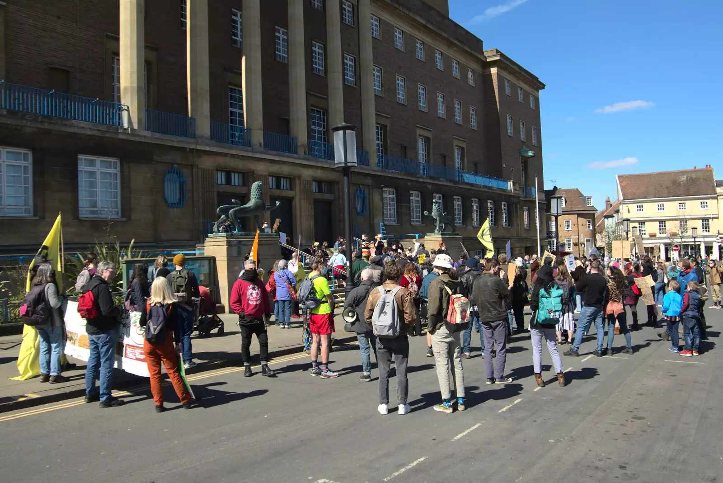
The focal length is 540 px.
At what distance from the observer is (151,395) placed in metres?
7.88

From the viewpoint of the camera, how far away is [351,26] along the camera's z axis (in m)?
31.7

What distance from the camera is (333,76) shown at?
28984 millimetres

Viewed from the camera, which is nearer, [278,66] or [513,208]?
[278,66]

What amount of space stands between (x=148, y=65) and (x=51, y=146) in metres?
5.93

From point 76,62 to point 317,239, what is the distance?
12968mm

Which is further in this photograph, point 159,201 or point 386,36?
point 386,36

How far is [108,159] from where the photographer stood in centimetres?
1872

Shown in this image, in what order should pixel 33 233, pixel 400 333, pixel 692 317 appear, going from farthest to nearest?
pixel 33 233, pixel 692 317, pixel 400 333

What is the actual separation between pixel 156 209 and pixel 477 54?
33461 millimetres

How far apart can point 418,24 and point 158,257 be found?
107ft

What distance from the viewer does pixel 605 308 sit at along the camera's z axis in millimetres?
10656

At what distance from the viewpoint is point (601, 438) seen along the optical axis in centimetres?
576

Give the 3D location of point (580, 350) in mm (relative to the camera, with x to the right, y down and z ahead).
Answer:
(4431, 2204, 11000)

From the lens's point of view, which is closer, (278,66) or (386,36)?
(278,66)

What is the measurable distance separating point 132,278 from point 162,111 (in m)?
14.6

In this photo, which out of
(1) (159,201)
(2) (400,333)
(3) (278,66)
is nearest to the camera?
(2) (400,333)

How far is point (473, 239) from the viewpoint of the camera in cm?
4094

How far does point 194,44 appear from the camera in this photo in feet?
70.5

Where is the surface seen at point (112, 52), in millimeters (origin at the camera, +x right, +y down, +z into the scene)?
(-9280, -7026, 20281)

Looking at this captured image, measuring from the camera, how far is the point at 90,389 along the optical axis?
24.5ft

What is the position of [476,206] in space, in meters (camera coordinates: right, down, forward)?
(8.92, -2.67, 42.06)

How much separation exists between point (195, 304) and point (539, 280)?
7053mm
